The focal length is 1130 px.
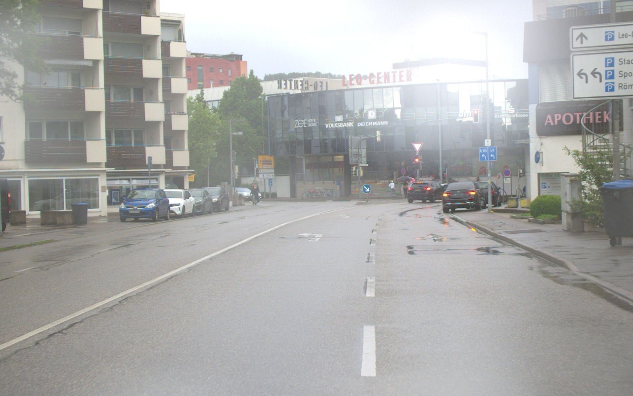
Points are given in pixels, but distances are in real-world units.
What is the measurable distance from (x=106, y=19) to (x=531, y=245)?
1638 inches

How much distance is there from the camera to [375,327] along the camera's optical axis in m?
12.0

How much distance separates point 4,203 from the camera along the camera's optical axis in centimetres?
4098

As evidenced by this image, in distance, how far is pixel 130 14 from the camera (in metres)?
73.6

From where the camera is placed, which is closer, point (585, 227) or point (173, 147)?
point (585, 227)

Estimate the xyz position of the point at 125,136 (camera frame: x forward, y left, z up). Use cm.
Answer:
(7336, 1225, 374)

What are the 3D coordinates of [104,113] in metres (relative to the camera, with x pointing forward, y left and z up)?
(62.18, 11.58, 4.41)

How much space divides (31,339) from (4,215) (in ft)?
102

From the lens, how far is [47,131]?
6642 centimetres

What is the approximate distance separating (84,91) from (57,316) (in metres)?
48.6

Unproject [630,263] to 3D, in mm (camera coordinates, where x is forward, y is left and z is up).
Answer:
(18922, -5291, -1163)

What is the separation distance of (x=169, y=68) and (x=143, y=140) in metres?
5.07

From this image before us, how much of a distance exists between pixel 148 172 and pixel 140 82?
618 centimetres

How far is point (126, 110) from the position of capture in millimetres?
71110

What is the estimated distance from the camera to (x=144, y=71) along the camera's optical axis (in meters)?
72.3

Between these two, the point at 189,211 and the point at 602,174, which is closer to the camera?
the point at 602,174

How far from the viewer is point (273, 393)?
8172 mm

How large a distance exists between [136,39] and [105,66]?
12.4m

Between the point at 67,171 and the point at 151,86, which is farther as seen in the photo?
the point at 151,86

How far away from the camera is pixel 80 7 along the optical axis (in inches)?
2384

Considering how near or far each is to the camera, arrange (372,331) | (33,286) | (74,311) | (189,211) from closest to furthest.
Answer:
(372,331) → (74,311) → (33,286) → (189,211)

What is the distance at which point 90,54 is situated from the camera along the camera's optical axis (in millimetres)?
60452

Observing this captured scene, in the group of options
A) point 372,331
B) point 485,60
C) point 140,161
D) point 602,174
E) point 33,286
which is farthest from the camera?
point 140,161
